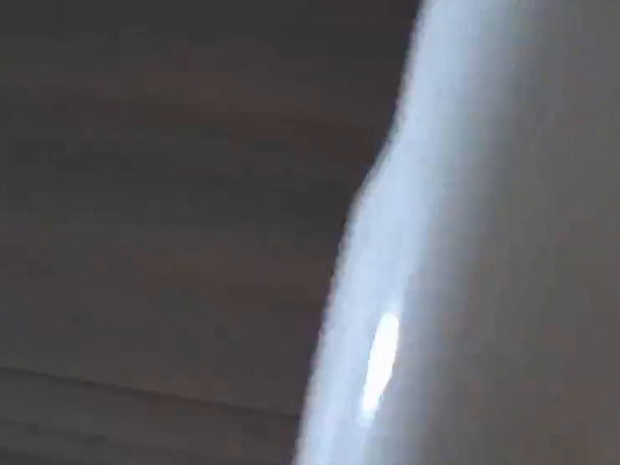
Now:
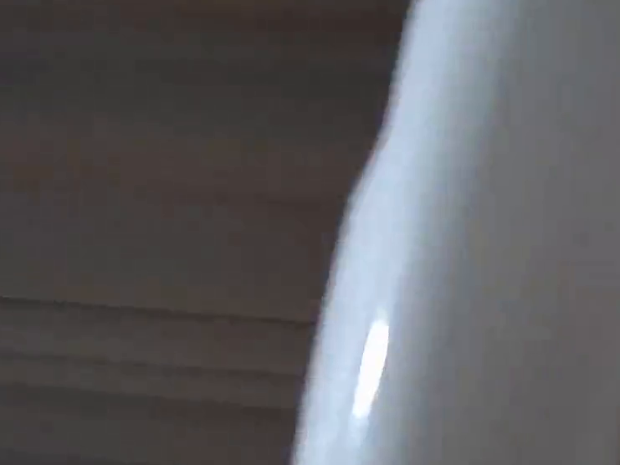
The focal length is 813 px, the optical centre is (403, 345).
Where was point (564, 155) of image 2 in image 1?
moved
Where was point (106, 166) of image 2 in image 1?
[162, 255]
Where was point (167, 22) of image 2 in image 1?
[233, 124]
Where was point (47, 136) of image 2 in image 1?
[106, 223]
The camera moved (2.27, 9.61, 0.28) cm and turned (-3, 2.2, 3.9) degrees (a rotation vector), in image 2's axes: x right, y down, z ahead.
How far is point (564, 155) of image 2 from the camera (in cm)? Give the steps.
In image 1: it moved, so can't triangulate
Estimated depth ≈ 6.4 cm
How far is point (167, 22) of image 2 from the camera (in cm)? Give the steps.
In image 1: (233, 124)
Lens distortion: too large to triangulate
Estimated depth ≈ 107.0 cm
